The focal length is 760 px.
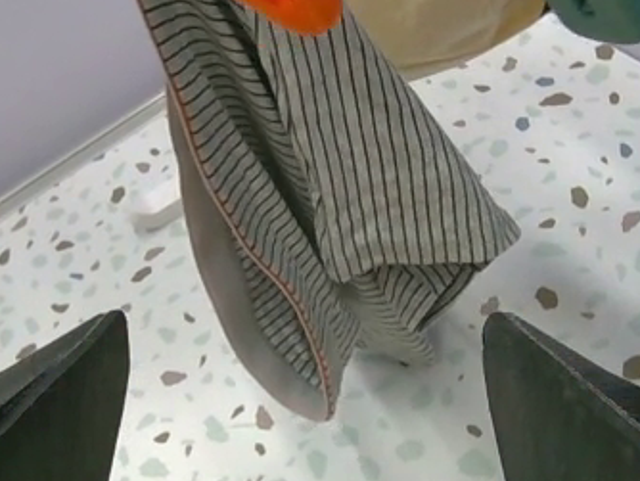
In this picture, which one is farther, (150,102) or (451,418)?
(150,102)

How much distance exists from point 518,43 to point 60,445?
65.6 cm

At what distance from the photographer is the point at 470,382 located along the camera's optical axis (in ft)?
1.670

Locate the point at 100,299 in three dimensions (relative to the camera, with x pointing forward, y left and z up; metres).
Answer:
(0.659, 0.193, -0.052)

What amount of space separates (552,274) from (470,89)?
0.212m

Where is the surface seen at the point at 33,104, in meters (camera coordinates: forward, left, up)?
(0.806, 0.309, 0.147)

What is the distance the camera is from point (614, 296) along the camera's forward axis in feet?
1.687

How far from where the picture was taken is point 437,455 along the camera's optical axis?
19.14 inches

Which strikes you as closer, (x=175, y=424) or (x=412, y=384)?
(x=412, y=384)

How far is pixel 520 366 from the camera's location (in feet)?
0.412

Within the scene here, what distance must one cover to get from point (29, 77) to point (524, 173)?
51.7cm

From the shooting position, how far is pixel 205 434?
21.53 inches

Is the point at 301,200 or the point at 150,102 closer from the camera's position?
the point at 301,200

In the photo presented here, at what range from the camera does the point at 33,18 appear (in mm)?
752

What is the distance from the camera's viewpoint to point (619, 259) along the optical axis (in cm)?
52.9

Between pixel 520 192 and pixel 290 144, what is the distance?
325mm

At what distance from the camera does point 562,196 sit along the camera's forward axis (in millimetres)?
576
